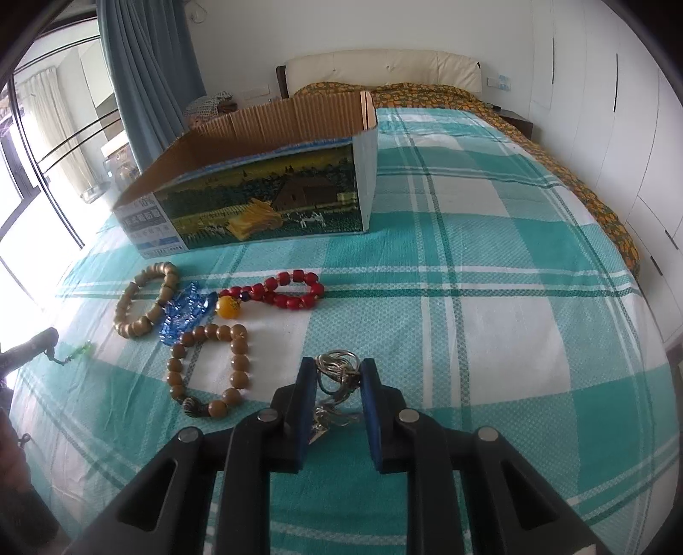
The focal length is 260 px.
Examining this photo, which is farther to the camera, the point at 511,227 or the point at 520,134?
the point at 520,134

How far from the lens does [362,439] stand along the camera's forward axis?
119mm

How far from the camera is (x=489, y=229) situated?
0.662 feet

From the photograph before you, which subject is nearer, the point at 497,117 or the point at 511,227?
the point at 511,227

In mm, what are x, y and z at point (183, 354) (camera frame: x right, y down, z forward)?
(-110, 43, 163)

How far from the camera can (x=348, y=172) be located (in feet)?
0.572

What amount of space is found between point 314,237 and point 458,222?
5.13 inches

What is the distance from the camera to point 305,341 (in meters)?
0.162

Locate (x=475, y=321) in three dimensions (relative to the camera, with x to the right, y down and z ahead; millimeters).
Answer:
(89, 17, 151)

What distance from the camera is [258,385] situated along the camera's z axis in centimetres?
14.6

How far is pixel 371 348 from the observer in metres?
0.152

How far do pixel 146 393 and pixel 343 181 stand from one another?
218mm

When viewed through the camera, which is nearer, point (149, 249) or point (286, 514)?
point (286, 514)

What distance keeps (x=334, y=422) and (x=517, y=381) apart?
108mm

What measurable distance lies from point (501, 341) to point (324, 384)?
11.1cm

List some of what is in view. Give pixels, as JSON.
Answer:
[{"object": "red bead bracelet", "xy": [284, 289]}, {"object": "brown bead bracelet", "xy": [214, 369]}]

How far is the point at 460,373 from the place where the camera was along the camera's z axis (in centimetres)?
13.2

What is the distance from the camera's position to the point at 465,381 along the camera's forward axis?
12.9cm
